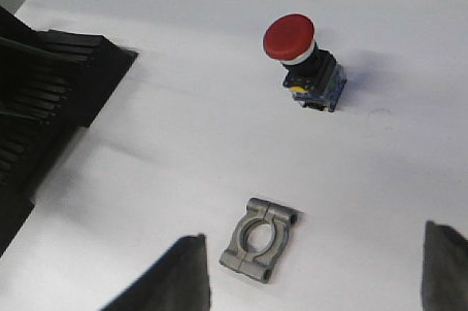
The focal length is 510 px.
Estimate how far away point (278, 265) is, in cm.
34.7
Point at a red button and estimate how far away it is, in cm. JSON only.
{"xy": [289, 37], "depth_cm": 34.6}
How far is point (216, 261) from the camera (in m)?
0.37
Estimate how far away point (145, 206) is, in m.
0.42
